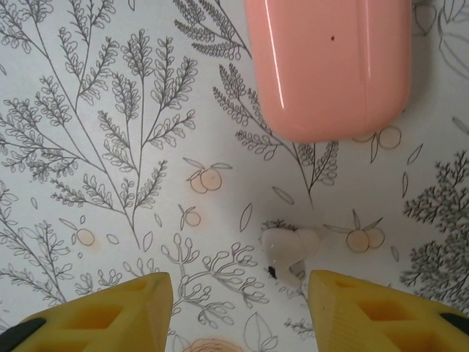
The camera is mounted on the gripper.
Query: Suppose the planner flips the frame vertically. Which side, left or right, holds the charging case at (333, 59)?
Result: Right.
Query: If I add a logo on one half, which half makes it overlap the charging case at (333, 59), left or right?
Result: Right.
